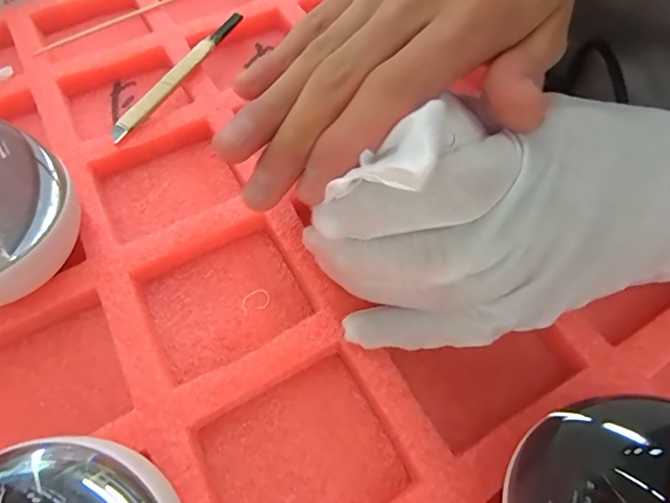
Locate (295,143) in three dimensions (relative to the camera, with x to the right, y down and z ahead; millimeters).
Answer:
(-14, -37, 139)

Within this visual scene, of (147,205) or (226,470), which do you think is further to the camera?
(147,205)

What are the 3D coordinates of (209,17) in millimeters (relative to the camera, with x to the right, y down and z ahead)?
(-82, -152, 258)

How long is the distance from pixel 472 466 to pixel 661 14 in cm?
25.3

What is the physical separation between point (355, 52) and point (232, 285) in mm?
112

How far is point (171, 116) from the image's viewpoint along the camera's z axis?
21.8 centimetres

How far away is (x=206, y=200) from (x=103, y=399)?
0.333ft

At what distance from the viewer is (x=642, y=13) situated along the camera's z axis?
23.9 cm

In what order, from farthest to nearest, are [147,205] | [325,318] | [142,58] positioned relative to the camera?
[142,58]
[147,205]
[325,318]

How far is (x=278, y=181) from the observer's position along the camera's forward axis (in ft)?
0.463

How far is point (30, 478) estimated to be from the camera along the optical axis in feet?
0.358

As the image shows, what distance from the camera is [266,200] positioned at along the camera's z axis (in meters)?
0.143

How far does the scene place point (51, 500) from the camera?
108 mm

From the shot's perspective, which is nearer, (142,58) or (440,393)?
(440,393)

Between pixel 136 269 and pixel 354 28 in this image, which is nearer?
pixel 354 28

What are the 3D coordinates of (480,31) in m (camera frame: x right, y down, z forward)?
(0.047, -0.073, 0.137)

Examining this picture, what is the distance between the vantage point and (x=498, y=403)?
17.8 centimetres

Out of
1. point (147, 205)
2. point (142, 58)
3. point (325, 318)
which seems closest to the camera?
point (325, 318)

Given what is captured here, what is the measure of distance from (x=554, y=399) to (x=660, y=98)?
8.31 inches

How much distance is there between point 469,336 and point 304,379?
2.64 inches

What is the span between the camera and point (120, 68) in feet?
0.783

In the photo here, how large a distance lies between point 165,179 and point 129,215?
2.7cm

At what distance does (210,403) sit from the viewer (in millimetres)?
153
